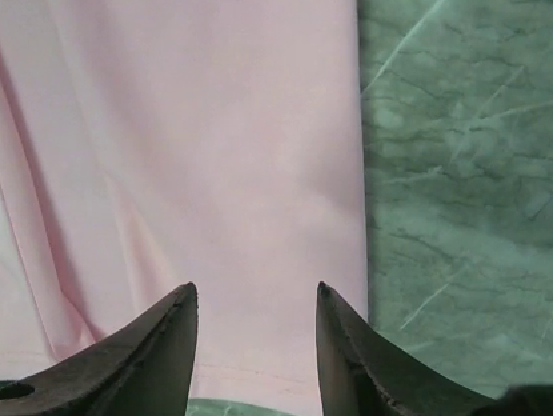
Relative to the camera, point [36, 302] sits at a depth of 272 mm.
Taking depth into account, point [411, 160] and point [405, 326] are 76 mm apart.
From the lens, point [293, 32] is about 181 mm away.
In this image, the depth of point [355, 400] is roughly 75 mm.
